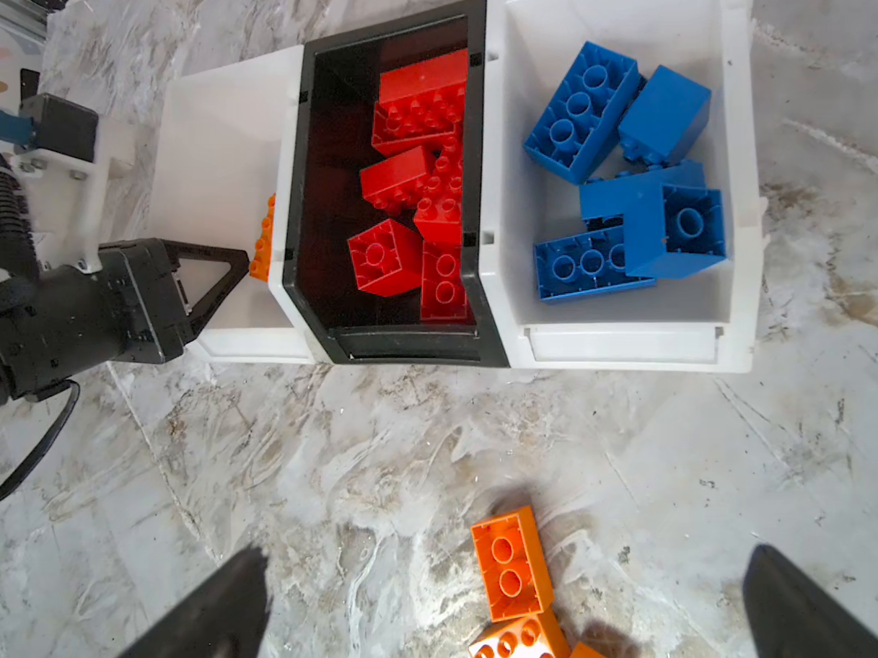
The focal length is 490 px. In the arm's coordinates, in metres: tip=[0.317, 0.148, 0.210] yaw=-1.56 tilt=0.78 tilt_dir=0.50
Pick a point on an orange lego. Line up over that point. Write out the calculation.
Orange lego: pixel (519, 654)
Spot straight below the gripper: (650, 465)
Offset right in the picture: about -0.072 m
Offset up in the picture: about -0.093 m
Picture right, in the arm's axes = (cos(yaw), sin(yaw)) = (cos(-1.56), sin(-1.56)) = (0.011, -1.000)
Picture up, in the arm's axes = (-sin(yaw), cos(yaw)) = (1.000, 0.011)
Move = offset right * picture right + offset up * picture up = -0.072 * (0.011, -1.000) + (-0.093) * (1.000, 0.011) = (-0.094, 0.071) m
Goal = tip + move = (0.317, 0.148) + (-0.094, 0.071) = (0.223, 0.219) m
Distance to move = sqrt((-0.094)^2 + 0.071^2) = 0.118 m
Lined up to begin with (within 0.02 m)? 0.118 >= 0.02, so no
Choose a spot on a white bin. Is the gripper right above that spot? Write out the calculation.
White bin: pixel (663, 2)
Spot straight below the gripper: (650, 465)
Offset right in the picture: about 0.028 m
Offset up in the picture: about 0.214 m
Picture right, in the arm's axes = (cos(yaw), sin(yaw)) = (cos(-1.56), sin(-1.56)) = (0.011, -1.000)
Picture up, in the arm's axes = (-sin(yaw), cos(yaw)) = (1.000, 0.011)
Move = offset right * picture right + offset up * picture up = 0.028 * (0.011, -1.000) + 0.214 * (1.000, 0.011) = (0.214, -0.026) m
Goal = tip + move = (0.317, 0.148) + (0.214, -0.026) = (0.531, 0.122) m
Distance to move = sqrt(0.214^2 + (-0.026)^2) = 0.216 m
Lined up (within 0.02 m)? 0.216 >= 0.02, so no
